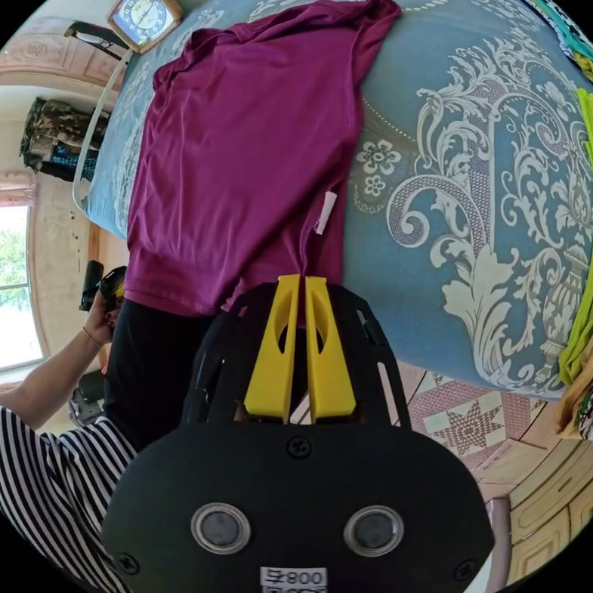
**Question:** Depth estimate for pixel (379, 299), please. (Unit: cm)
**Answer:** 18.4 centimetres or so.

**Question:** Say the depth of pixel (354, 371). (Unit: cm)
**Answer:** About 7.2 centimetres from the camera.

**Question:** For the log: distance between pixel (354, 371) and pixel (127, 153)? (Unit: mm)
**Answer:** 787 millimetres or so.

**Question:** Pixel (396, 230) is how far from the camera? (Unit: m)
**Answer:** It's about 0.169 metres away.

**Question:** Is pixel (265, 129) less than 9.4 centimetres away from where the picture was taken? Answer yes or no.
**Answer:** No.

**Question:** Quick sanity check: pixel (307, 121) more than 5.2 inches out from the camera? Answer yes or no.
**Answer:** Yes.

